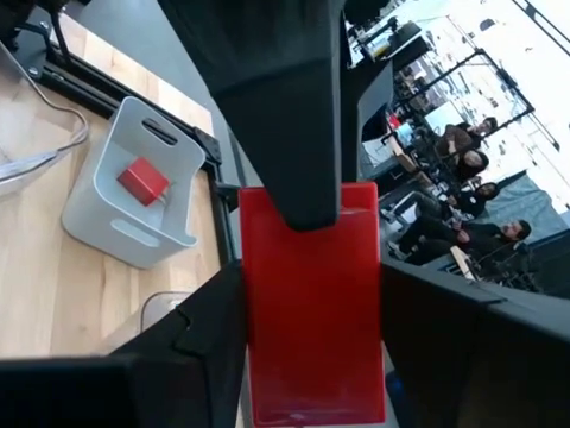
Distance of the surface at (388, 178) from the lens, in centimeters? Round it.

That's 354 centimeters.

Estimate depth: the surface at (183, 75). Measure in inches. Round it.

About 106 inches from the camera.

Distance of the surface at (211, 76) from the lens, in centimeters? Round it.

It's about 9 centimeters away.

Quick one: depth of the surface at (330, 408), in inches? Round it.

Maybe 4 inches.

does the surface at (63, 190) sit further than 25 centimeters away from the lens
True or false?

true

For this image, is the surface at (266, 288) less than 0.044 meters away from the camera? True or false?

false

